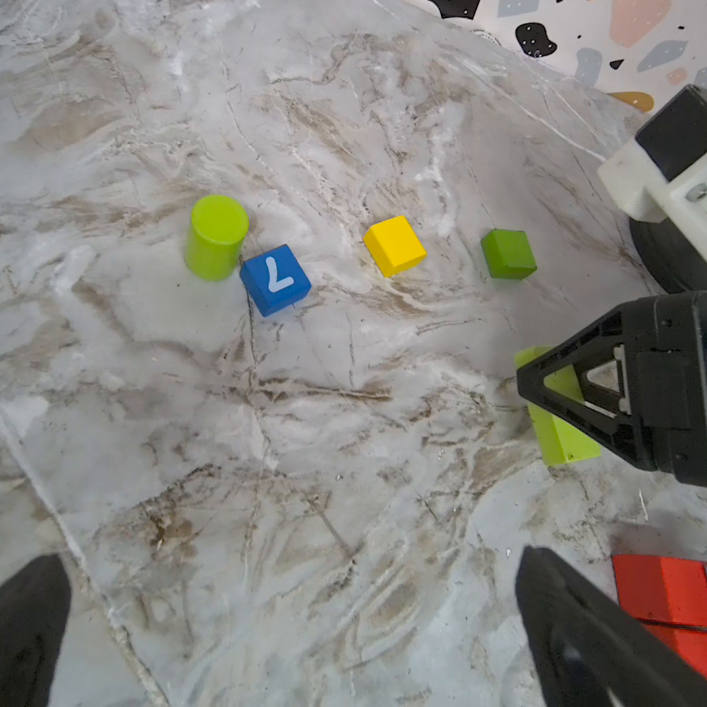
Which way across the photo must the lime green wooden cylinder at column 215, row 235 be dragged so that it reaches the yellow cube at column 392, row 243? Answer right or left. right
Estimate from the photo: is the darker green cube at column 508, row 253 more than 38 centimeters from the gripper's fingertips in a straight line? no
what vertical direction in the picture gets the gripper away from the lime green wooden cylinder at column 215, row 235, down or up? down
